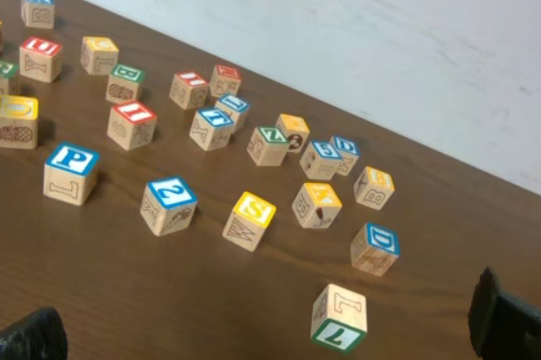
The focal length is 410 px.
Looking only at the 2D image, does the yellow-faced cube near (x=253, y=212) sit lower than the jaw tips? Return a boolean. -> False
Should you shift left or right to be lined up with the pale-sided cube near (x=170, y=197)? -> Left
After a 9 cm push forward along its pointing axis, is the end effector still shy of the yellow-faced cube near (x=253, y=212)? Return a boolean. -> True
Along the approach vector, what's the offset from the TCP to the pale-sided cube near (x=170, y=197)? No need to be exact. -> About 8 in
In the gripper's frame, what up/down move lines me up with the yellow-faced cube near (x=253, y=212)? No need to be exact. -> 3 in down
